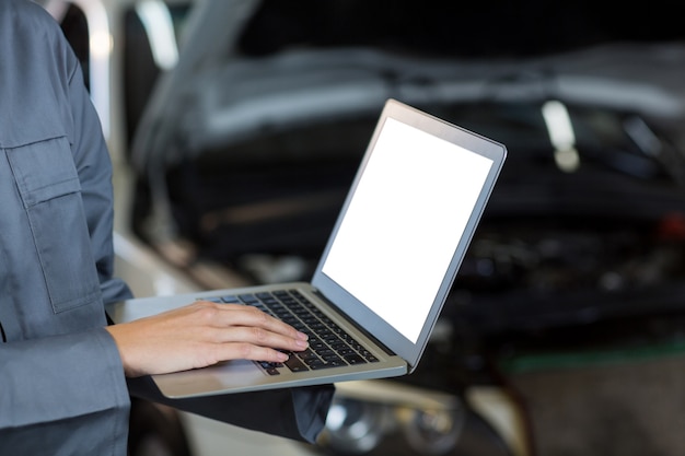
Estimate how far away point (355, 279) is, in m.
1.339
